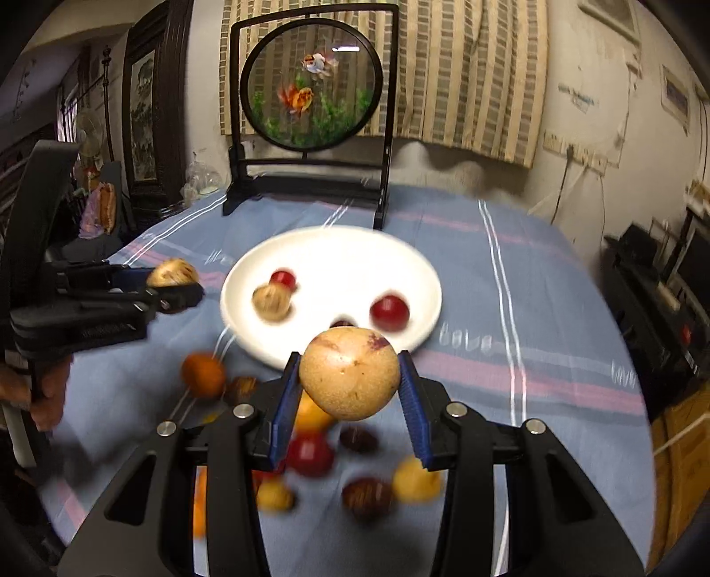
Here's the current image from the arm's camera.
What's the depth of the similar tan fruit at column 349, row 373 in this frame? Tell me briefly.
Around 9.4cm.
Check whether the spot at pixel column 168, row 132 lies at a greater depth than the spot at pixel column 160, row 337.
Yes.
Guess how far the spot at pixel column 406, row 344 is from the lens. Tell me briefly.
24.4cm, roughly.
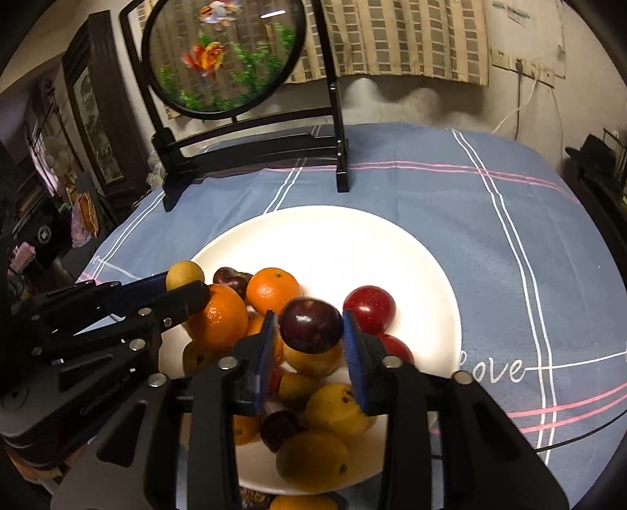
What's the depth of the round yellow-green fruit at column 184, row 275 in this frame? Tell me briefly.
Around 13.0cm.
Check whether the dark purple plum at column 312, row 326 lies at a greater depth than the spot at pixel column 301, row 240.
No.
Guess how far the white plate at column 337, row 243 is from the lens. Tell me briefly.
23.5cm, roughly.
